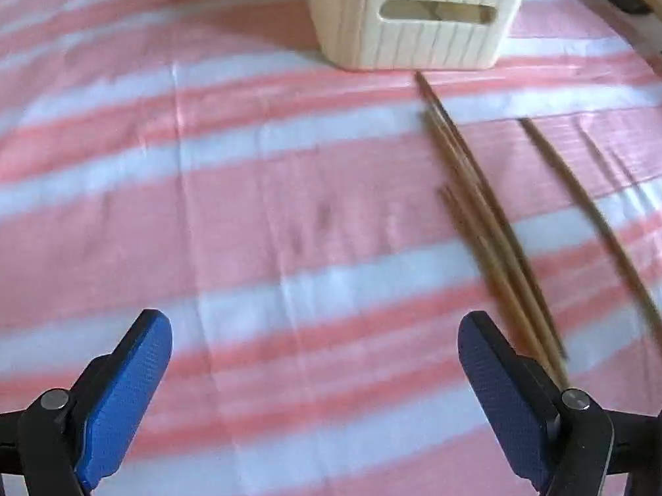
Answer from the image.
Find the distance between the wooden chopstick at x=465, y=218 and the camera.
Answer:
0.237 metres or so.
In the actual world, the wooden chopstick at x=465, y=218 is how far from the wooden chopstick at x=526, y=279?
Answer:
Around 0.053 metres.
